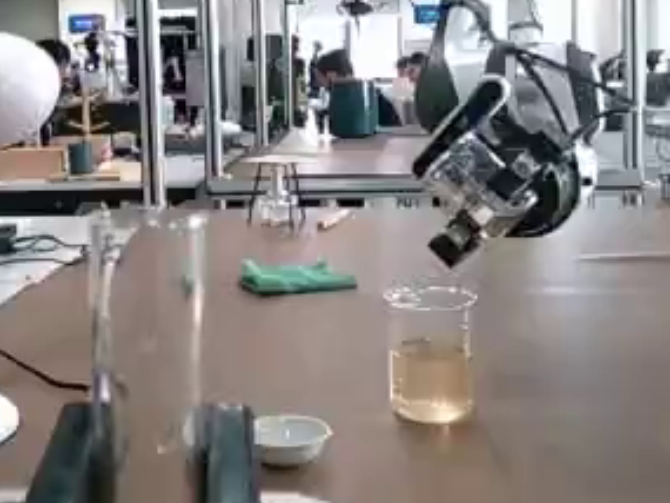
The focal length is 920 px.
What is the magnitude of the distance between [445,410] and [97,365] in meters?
0.66

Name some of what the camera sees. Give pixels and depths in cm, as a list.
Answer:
- tube [144, 306]: 13.8 cm

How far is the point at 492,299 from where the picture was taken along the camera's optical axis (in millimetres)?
1192

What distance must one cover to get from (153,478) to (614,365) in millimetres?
842

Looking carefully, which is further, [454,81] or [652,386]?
[454,81]

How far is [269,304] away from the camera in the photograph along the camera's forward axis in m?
1.17

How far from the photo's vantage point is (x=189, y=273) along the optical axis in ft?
0.46

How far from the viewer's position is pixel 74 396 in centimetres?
83.3

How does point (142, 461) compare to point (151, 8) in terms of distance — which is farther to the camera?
point (151, 8)

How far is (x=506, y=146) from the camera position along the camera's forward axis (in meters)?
0.91

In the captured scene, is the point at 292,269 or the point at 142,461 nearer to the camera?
the point at 142,461

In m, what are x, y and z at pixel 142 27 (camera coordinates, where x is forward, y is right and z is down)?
(1.921, -0.420, -0.489)

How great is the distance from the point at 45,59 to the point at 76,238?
0.94 metres

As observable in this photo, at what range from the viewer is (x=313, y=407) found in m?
0.81

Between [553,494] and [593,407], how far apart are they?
7.21 inches

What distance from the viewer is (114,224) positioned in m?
0.14

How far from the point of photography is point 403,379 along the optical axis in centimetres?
78.9

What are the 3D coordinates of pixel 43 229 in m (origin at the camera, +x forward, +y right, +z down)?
(1.825, -0.600, -0.045)
